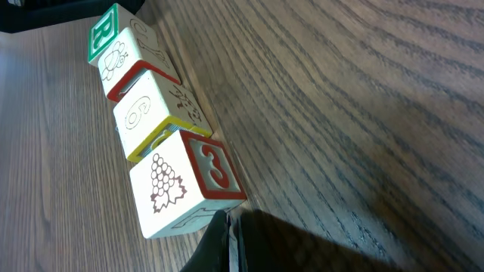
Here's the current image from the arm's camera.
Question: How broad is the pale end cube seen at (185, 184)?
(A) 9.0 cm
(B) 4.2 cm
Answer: (B)

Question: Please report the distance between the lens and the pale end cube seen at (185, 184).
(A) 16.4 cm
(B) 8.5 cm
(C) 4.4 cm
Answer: (B)

